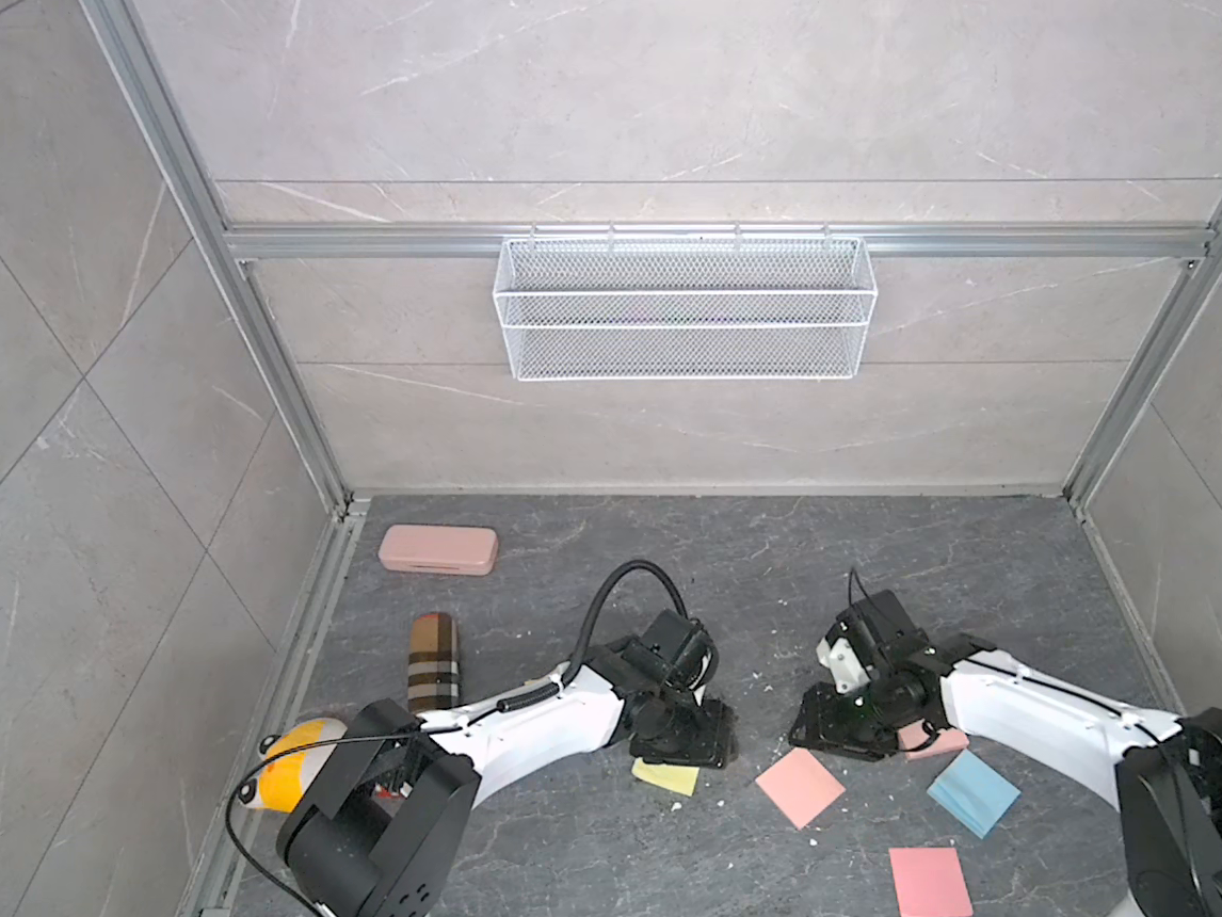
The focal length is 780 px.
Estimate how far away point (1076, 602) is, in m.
1.112
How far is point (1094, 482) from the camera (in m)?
1.235
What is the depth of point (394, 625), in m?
1.074
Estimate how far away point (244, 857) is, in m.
0.485
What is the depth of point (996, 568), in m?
1.148
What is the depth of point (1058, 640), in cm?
106.4
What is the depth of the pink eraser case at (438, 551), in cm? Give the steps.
Edge pixels: (379, 551), (498, 551)
Actual size ≈ 17.5 cm
Apparent size = 498 − 379 = 119 px
Depth = focal length × actual size ÷ apparent size = 780 × 17.5 ÷ 119 = 114.7 cm
